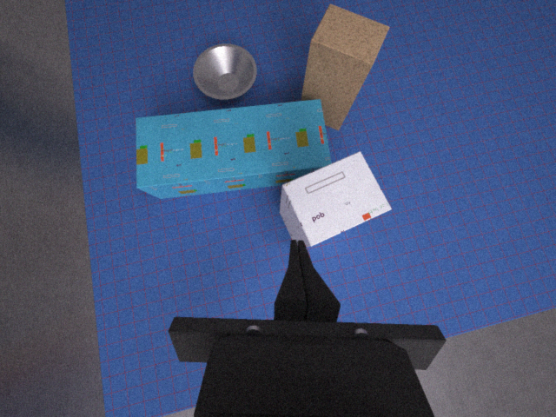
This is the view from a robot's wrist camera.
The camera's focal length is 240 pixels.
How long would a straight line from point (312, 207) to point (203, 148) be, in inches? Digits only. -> 6.2
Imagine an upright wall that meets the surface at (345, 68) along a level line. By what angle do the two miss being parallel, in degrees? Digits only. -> 0
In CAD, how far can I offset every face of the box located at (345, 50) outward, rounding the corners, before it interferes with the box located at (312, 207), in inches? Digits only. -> 3.6
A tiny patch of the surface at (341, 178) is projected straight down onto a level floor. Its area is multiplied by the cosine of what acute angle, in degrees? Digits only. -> 0
